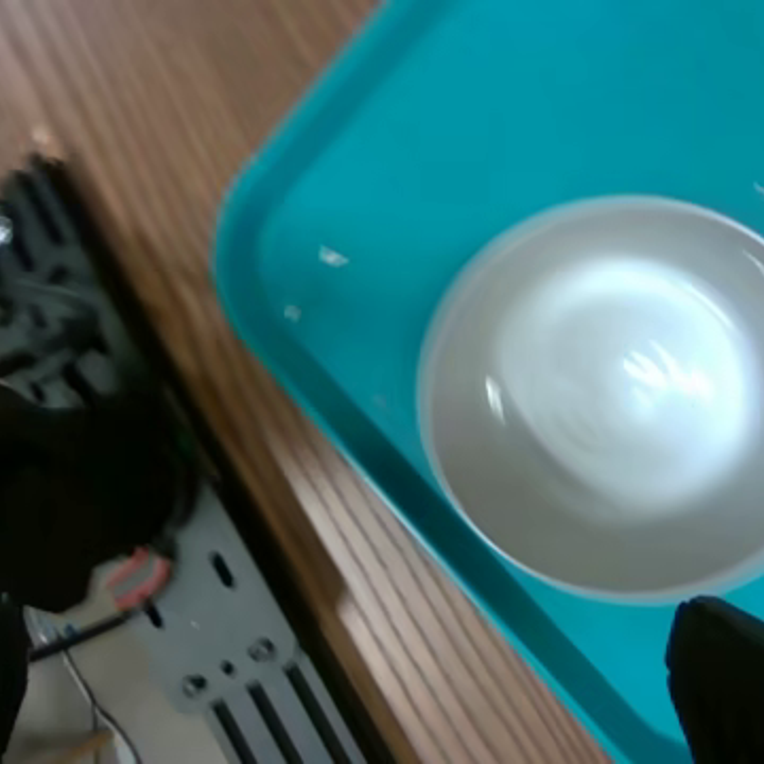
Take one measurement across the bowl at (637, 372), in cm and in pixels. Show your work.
True size ≈ 13.3 cm
Edges: (638, 198), (638, 601)
Size in the image = 601 - 198 = 403 px
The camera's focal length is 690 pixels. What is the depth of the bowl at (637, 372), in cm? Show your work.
Depth = focal length * true size / size in the image = 690 * 13.3 / 403 = 22.8 cm
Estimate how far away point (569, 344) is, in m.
0.25
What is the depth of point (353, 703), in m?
0.28
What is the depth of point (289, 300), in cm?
28.9
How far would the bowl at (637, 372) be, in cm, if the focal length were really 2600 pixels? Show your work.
Depth = focal length * true size / size in the image = 2600 * 13.3 / 403 = 85.8 cm
